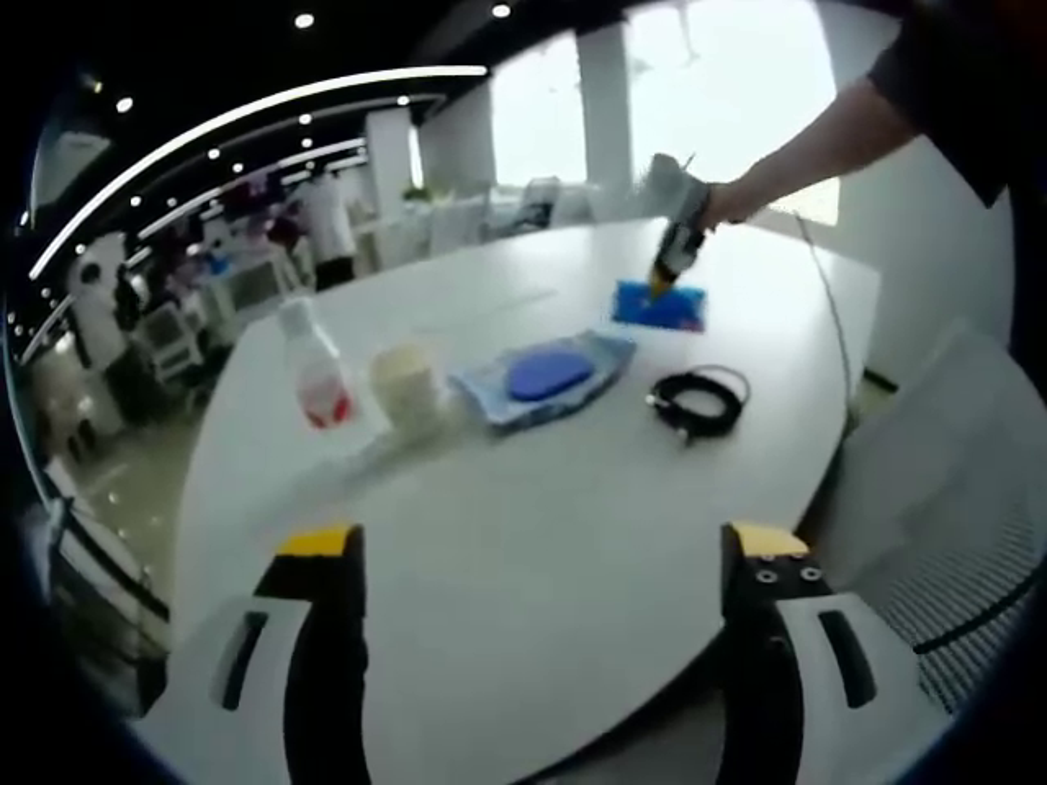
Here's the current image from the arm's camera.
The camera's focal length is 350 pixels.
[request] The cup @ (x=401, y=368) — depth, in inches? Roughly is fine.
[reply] It's 13 in away.
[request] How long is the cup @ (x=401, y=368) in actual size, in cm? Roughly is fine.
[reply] That's around 9 cm.
